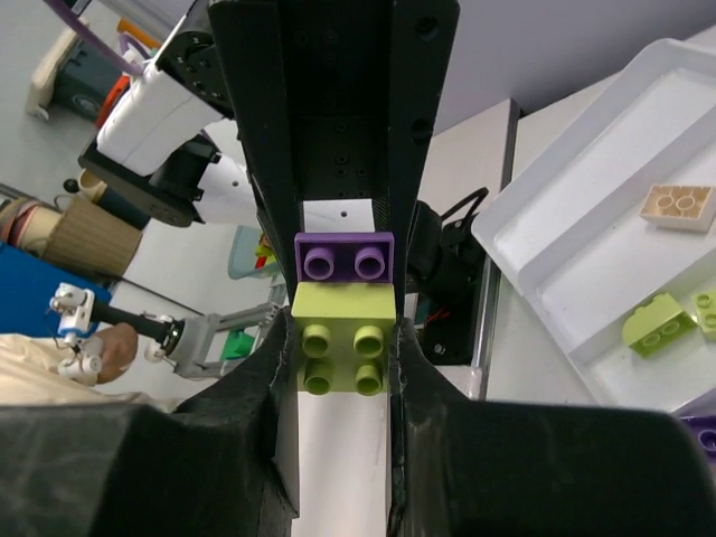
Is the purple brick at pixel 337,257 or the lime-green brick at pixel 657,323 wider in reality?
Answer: the lime-green brick
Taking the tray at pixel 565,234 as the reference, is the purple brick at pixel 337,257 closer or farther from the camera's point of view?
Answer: closer
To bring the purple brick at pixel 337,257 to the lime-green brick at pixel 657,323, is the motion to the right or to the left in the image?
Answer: right
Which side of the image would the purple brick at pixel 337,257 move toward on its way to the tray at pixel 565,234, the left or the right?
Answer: right
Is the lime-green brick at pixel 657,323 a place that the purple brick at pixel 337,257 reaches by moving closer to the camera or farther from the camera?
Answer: farther
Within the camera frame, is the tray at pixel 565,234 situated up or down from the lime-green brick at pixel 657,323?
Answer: up
